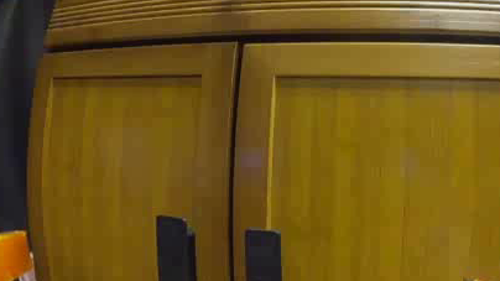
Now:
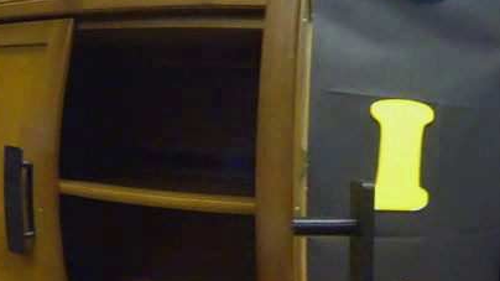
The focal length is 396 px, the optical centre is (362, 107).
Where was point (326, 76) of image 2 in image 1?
hidden
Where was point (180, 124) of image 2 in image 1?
hidden
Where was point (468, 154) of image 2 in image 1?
out of view
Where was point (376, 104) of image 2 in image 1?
out of view
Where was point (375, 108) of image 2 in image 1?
out of view
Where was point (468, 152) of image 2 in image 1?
out of view
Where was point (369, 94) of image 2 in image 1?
out of view
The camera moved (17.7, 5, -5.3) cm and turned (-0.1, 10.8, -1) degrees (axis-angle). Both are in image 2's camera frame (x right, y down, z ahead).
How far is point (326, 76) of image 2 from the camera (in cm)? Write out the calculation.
In image 1: hidden, so can't triangulate
Estimated depth ~ 101.1 cm
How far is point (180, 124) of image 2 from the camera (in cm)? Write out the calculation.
In image 1: hidden, so can't triangulate
Estimated depth ~ 74.0 cm
